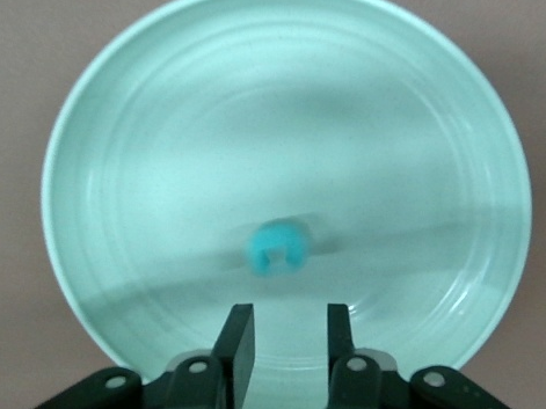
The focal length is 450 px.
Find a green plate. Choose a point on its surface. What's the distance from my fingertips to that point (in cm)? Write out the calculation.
Where the fingertips would meet: pixel (289, 330), depth: about 16.4 cm
Green plate: pixel (282, 146), depth: about 19.1 cm
Forward = object depth - fingertip depth = 19.1 - 16.4 = 2.7 cm
Right of the fingertips: about -0.5 cm
Down from the fingertips: about -6.8 cm
Total distance = sqrt(forward^2 + right^2 + down^2) = sqrt(2.7^2 + (-0.5)^2 + (-6.8)^2) = 7.3 cm
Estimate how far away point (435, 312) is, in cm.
20.5
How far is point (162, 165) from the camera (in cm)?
19.3
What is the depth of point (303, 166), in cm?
19.4
